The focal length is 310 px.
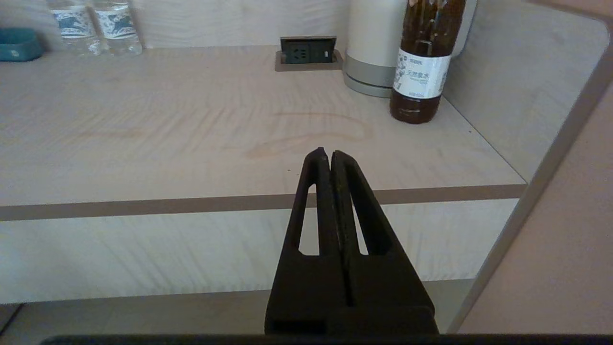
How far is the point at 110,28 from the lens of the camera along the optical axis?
0.594m

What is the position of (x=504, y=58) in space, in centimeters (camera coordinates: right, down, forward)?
(21.5, -12.7, 33.4)

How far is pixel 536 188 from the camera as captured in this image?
316 millimetres

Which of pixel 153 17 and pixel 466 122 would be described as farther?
pixel 153 17

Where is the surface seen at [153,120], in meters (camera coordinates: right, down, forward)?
(-0.216, -0.074, 0.424)

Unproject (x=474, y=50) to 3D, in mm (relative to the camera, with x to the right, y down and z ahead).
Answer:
(208, -156, 383)

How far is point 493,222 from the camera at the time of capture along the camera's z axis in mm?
341

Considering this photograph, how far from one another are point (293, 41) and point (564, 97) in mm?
454

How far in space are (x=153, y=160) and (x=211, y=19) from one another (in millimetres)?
437

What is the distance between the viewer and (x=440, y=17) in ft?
1.058

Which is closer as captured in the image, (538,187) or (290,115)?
(538,187)

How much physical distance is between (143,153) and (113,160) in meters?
0.032

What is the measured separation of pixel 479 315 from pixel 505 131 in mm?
269

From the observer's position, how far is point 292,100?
46.8cm

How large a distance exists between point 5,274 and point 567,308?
59.2 centimetres

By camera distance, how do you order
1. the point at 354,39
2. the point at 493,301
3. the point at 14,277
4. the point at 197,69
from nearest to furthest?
the point at 14,277
the point at 493,301
the point at 354,39
the point at 197,69

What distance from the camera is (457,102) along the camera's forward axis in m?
0.431

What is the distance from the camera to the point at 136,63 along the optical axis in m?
0.610

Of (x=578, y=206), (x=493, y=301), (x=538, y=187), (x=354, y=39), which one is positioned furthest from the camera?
(x=354, y=39)

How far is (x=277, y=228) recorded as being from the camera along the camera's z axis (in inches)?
12.71

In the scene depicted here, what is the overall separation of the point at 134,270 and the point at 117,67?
0.432 m

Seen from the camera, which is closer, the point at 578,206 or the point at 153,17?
the point at 578,206

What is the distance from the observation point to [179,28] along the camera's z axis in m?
0.661
